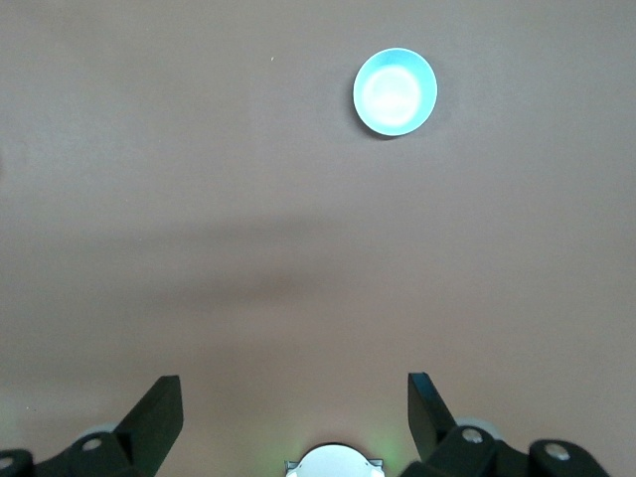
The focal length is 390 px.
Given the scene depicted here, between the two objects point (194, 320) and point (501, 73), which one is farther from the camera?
point (194, 320)

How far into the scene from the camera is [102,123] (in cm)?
61.6

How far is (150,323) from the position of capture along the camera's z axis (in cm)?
68.4

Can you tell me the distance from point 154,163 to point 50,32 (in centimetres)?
24.9

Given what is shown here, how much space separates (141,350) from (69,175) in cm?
32.8

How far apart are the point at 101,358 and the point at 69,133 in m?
0.400

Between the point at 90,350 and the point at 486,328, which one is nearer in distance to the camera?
the point at 486,328

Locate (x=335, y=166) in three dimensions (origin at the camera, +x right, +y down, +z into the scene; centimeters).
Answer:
(2.4, -11.7, 61.3)

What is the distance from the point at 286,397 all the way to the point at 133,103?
1.859ft

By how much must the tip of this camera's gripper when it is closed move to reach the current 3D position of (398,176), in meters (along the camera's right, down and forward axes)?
(0.135, -0.161, 0.448)

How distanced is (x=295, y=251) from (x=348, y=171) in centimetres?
15.8

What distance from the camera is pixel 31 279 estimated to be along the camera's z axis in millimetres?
676

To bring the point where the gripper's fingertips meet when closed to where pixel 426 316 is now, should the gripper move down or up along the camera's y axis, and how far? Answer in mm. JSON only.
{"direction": "down", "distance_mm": 71}

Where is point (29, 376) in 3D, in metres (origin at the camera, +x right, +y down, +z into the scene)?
(-0.549, 0.257, 0.718)

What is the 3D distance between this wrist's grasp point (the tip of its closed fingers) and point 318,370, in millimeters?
552

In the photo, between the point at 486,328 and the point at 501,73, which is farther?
the point at 486,328

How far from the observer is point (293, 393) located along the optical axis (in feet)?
2.296

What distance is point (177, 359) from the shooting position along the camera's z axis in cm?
69.6

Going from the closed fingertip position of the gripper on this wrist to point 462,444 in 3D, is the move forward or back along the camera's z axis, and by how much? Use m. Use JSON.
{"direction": "back", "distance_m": 0.064}

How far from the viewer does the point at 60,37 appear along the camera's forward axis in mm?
591

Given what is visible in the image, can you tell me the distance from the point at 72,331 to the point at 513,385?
80.0 cm

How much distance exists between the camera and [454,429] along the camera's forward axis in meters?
0.109

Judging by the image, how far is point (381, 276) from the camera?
0.647 meters

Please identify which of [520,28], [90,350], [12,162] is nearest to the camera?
[520,28]

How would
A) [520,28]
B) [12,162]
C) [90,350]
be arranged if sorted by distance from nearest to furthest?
[520,28], [12,162], [90,350]

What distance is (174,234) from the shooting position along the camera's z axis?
2.125ft

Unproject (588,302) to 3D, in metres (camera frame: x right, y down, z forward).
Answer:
(0.450, 0.105, 0.638)
